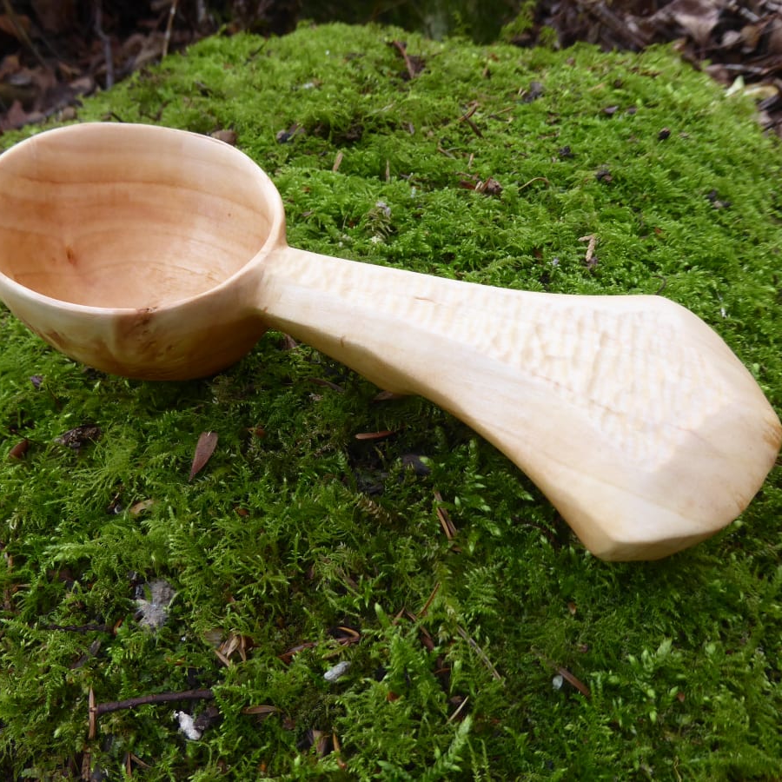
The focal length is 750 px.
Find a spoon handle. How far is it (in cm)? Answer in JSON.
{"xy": [556, 389], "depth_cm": 12.2}
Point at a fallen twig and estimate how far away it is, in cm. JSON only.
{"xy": [151, 699], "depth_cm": 12.4}
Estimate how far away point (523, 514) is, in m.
0.137
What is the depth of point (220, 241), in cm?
17.2
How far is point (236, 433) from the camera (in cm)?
15.2
